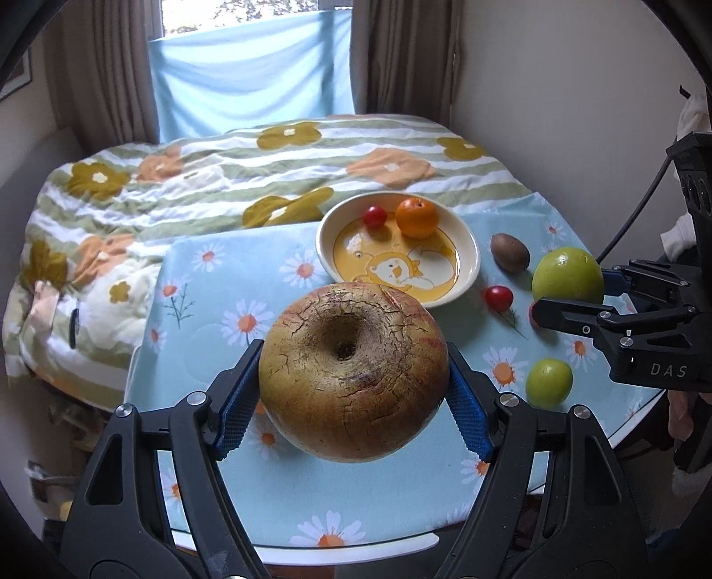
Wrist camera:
From the viewpoint of this photo, the spot at (484, 395) is 2.9 inches away.
The vector from the spot at (197, 193) to the spot at (343, 438) has a length of 36.0 inches.
The scene depth at the spot at (452, 242) is 14.0 inches.
Measured from the camera, the farther of the spot at (174, 103) and the spot at (197, 193) is the spot at (174, 103).
The camera is separated from the spot at (343, 438) by 2.6 inches.
Along the camera's viewing axis, the spot at (252, 391) is 3.4 inches out.
